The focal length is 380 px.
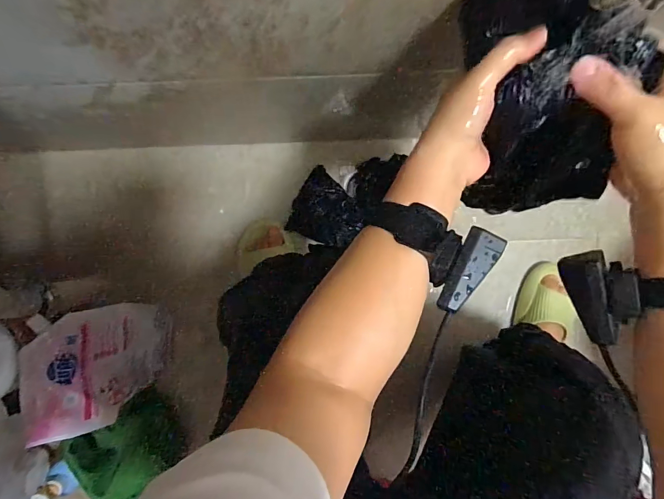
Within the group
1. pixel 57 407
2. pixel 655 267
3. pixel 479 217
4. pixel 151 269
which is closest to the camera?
pixel 655 267

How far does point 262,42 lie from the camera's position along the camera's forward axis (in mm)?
378

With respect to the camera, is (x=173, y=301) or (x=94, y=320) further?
(x=173, y=301)

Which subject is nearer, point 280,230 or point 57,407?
point 57,407

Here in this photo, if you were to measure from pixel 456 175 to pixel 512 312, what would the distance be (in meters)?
0.579

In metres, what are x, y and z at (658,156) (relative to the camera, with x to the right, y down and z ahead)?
(0.229, -0.064, 0.285)

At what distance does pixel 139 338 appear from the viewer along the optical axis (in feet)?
2.175

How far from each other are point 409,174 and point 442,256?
0.233 ft

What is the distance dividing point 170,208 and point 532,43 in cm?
64.1

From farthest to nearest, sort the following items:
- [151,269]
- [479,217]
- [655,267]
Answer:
[479,217] → [151,269] → [655,267]

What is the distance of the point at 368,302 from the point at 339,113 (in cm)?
51.6

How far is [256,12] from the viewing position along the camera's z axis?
330mm

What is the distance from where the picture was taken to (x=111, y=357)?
61.3cm

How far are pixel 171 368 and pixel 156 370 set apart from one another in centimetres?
2.9

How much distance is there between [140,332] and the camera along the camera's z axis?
0.666 metres

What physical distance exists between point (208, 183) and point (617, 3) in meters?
0.659

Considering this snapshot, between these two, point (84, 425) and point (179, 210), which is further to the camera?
point (179, 210)

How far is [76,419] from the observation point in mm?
554

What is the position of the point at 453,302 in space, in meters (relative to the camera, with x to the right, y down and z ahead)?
(0.094, 0.043, 0.298)

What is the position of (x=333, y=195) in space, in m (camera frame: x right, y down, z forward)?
(-0.001, -0.100, 0.724)

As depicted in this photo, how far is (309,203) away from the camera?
719mm

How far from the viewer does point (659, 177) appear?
0.287m

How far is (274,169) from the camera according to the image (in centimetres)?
72.2
